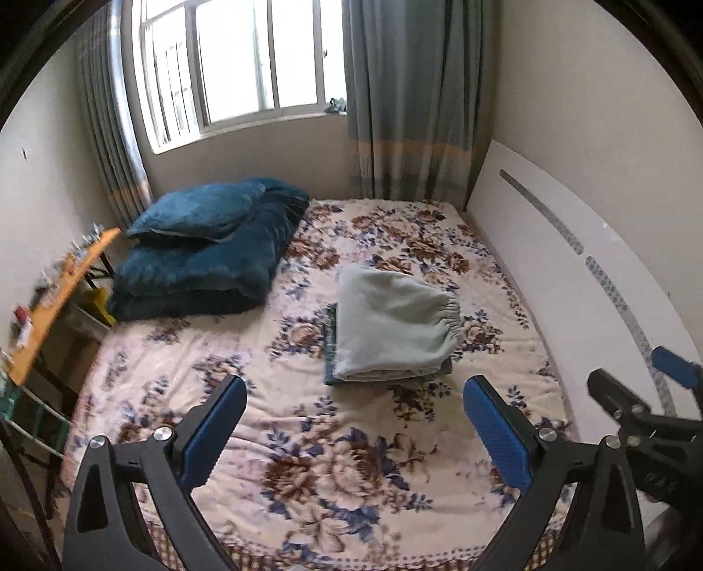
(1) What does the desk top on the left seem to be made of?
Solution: Light brown wood
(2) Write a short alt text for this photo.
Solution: A robot gripper reaches over a floral-covered bed with folded fabric and dark blue bedding near a window.
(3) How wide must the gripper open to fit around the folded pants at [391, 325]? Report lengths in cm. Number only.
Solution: 28.3
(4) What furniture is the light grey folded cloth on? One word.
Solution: Bed
